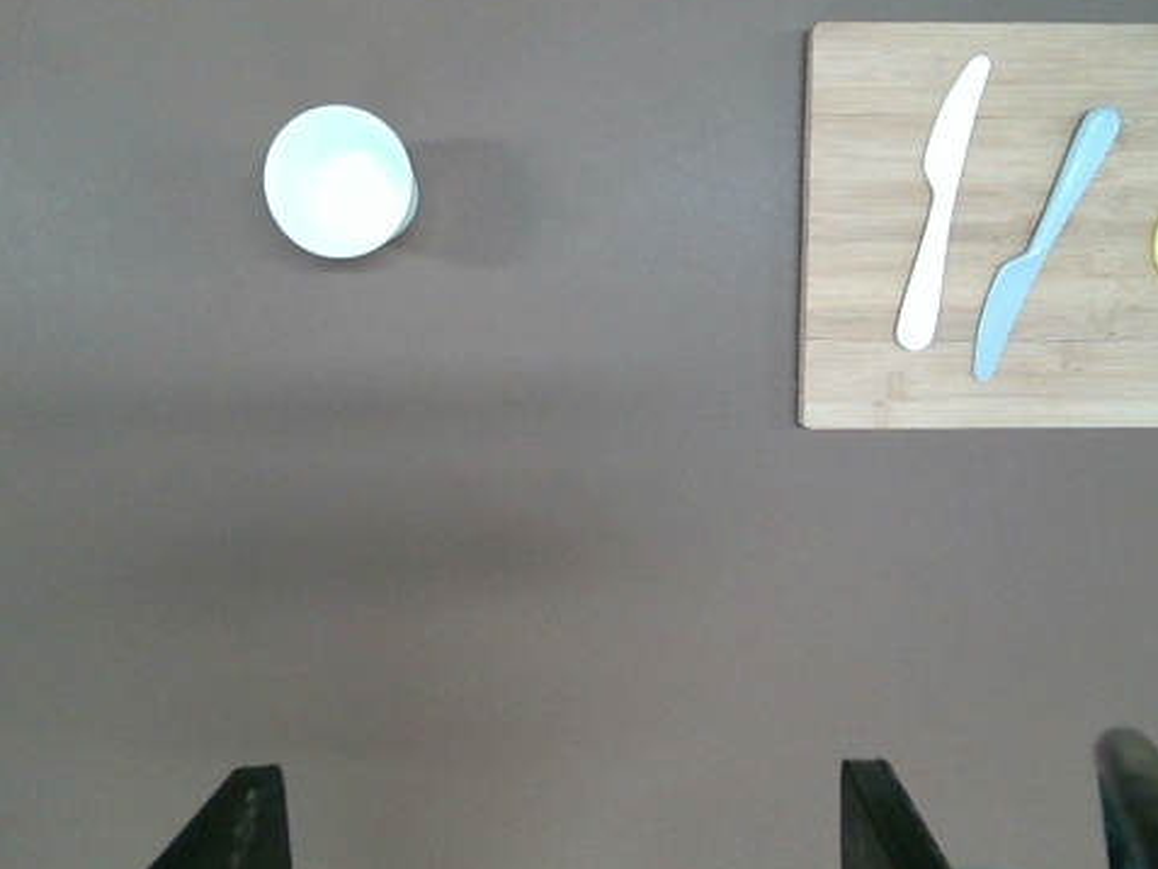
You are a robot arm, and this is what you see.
Which is the smaller physical object here, the wooden cutting board at column 1113, row 345 or the cup?
Answer:
The cup
In this photo, would you say the wooden cutting board at column 1113, row 345 is down or up from the cup?
Answer:
Down
Would a person carrying the cup over to the wooden cutting board at column 1113, row 345 have to move it toward the right or the left side of the photo?
Answer:
Right
